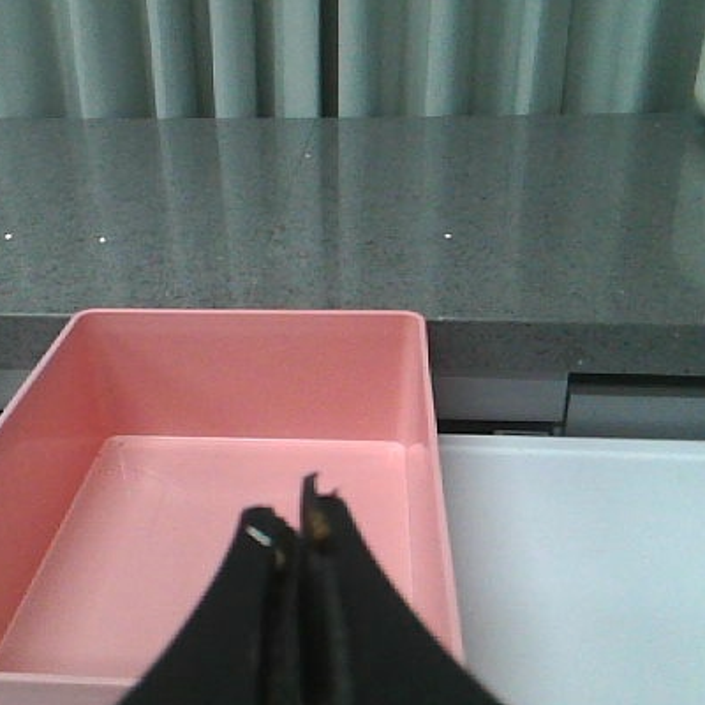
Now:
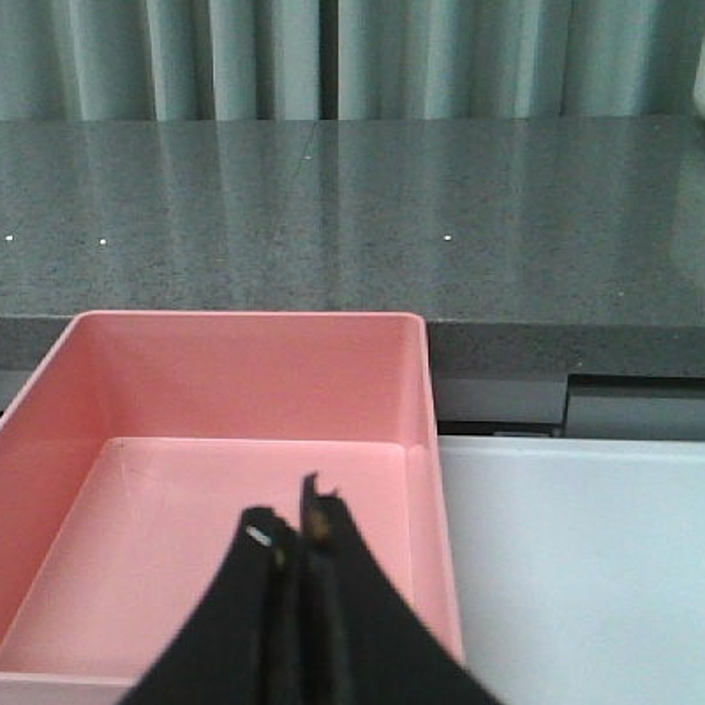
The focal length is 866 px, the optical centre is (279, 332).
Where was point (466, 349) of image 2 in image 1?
[466, 348]
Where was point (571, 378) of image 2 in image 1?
[572, 376]
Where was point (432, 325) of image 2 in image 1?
[432, 323]
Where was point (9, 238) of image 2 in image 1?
[8, 237]
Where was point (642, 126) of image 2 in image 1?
[643, 123]
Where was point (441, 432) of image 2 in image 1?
[441, 431]
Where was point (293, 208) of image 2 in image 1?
[293, 206]
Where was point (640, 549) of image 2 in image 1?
[641, 548]
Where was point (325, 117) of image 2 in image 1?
[325, 114]
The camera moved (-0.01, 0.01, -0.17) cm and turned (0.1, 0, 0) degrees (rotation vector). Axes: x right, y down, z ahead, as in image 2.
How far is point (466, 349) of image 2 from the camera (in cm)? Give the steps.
Same point in image 1: (466, 348)
Lens distortion: small
Without the rotation = (466, 348) rotated by (-0.1, 0, 0) degrees = (466, 350)
Shift in y = 350 - 349 = 1 px, too small to triangulate
Estimated depth: about 60.4 cm
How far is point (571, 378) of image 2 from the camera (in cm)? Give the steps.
Same point in image 1: (572, 376)
Lens distortion: small
Without the rotation = (572, 376) rotated by (-0.1, 0, 0) degrees = (572, 378)
Shift in x = 572 - 571 = 1 px, too small to triangulate
Estimated depth: about 62.1 cm
